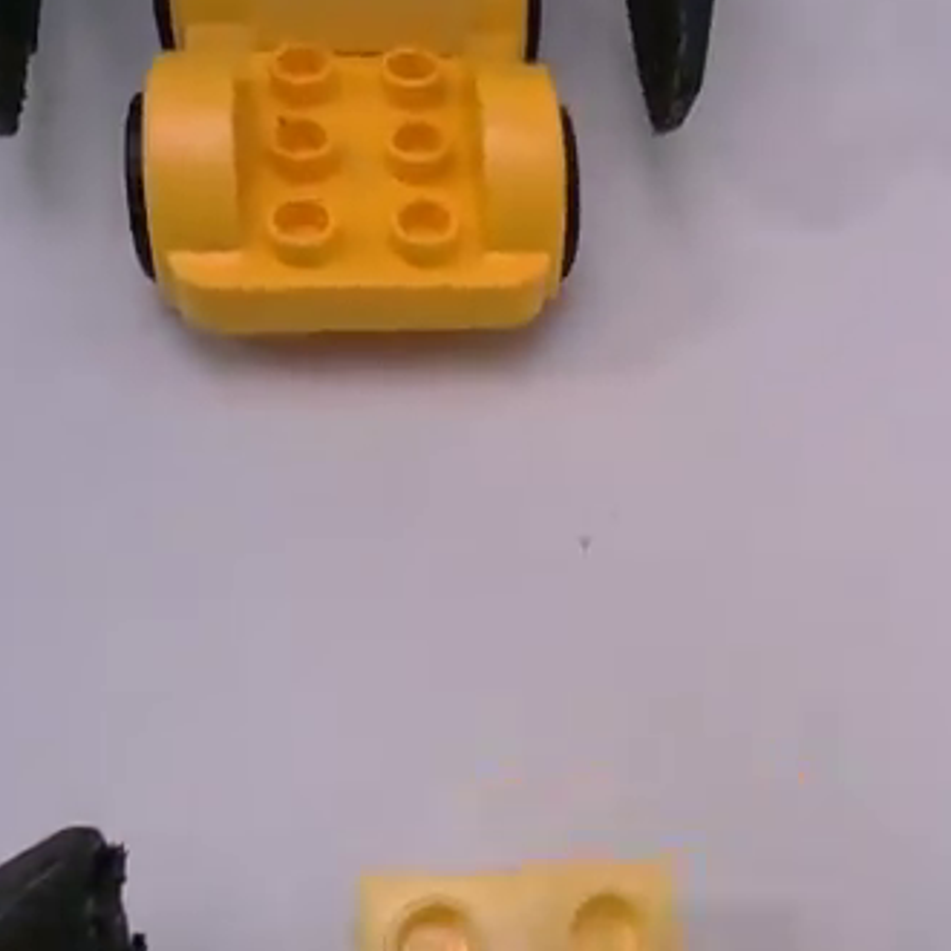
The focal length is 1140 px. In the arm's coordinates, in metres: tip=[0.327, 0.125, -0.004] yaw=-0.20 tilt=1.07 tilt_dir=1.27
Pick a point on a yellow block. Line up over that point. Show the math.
Yellow block: at (523, 938)
Where the gripper would land: (597, 933)
Error right in the picture ≈ -0.007 m
Error up in the picture ≈ 0.000 m
Picture right, in the arm's axes = (cos(yaw), sin(yaw)) = (cos(-0.20), sin(-0.20)) = (0.980, -0.199)
Picture up, in the arm's axes = (-sin(yaw), cos(yaw)) = (0.199, 0.980)
Move = error right × picture right + error up × picture up = -0.007 × (0.980, -0.199) + 0.000 × (0.199, 0.980) = (-0.007, 0.001) m
Goal = tip + move = (0.327, 0.125) + (-0.007, 0.001) = (0.320, 0.126) m
Length of the move = √((-0.007)² + 0.001²) = 0.007 m
Already lined up (within 0.02 m)? 0.007 < 0.02, so yes
